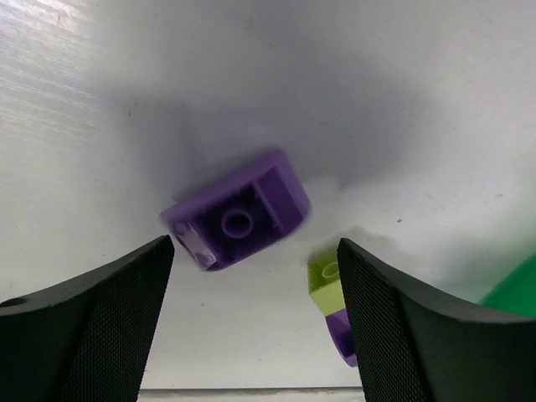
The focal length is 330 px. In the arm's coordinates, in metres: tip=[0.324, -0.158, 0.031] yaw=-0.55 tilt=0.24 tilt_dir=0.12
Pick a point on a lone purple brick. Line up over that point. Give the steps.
Lone purple brick: pixel (239, 219)
Going straight down, the gripper lands at: (246, 205)
Offset right in the picture ≈ -0.007 m
Offset up in the picture ≈ 0.018 m (as if seen from straight overhead; perspective puts the point's pixel below the landing spot)
Picture right, in the arm's axes = (cos(yaw), sin(yaw)) = (cos(-0.55), sin(-0.55)) = (0.853, -0.523)
Picture up, in the arm's axes = (-sin(yaw), cos(yaw)) = (0.523, 0.853)
Move = offset right × picture right + offset up × picture up = -0.007 × (0.853, -0.523) + 0.018 × (0.523, 0.853) = (0.003, 0.019) m
New position = tip + move = (0.324, -0.158) + (0.003, 0.019) = (0.327, -0.139) m
Distance to move = √(0.003² + 0.019²) = 0.019 m
Lined up already (within 0.02 m)? 0.019 < 0.02, so yes
